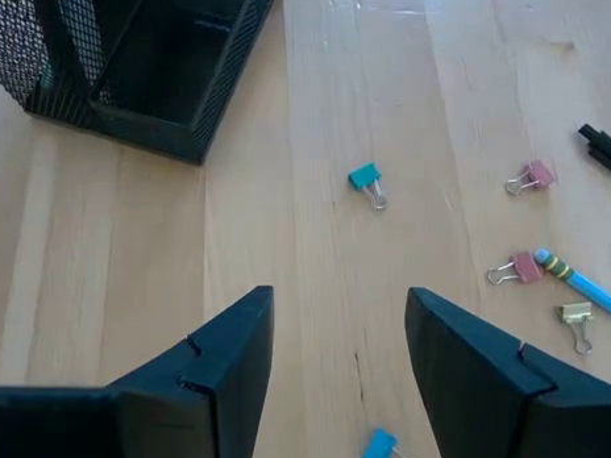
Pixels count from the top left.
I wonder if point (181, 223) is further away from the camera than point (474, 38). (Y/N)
N
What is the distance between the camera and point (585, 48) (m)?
0.278 m
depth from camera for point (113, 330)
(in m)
0.200 m
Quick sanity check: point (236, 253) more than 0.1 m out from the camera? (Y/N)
Y
